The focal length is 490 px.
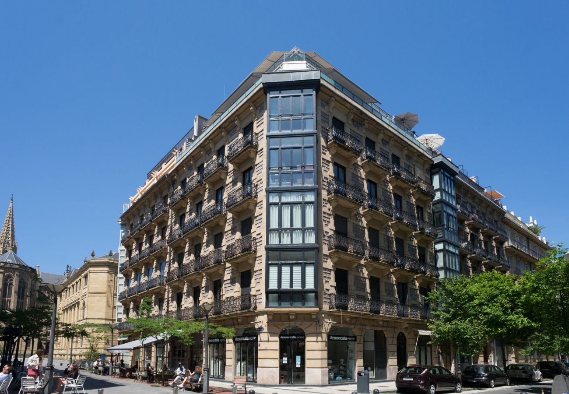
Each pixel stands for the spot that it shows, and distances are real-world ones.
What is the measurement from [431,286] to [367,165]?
11051 mm

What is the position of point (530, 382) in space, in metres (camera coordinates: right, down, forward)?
(16.29, 12.31, 32.16)

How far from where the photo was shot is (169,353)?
36500 mm

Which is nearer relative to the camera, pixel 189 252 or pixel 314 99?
pixel 314 99

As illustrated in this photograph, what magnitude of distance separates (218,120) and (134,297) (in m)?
20.8

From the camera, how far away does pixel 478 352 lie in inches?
1368

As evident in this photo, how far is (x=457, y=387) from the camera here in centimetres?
2416

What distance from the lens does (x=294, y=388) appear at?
24.0 meters

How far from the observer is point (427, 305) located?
1368 inches

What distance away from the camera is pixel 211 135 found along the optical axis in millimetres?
34500

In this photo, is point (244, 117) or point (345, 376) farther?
point (244, 117)

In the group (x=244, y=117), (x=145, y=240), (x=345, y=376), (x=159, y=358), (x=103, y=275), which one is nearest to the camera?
(x=345, y=376)

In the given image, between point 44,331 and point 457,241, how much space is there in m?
31.5

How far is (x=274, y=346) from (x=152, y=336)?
8.87m

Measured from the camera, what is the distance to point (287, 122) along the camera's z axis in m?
28.5

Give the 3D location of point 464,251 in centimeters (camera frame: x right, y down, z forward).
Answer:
(1499, 458, 4047)

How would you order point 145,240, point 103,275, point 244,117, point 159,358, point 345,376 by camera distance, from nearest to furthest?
point 345,376 < point 244,117 < point 159,358 < point 145,240 < point 103,275

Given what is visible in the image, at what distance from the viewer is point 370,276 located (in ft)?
98.2

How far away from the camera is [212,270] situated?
31031 millimetres

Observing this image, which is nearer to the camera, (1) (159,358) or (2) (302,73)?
(2) (302,73)

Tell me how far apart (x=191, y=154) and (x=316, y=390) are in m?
21.2

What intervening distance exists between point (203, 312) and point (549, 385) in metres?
21.9

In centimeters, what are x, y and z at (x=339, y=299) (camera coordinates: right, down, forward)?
(296, 553, 2612)
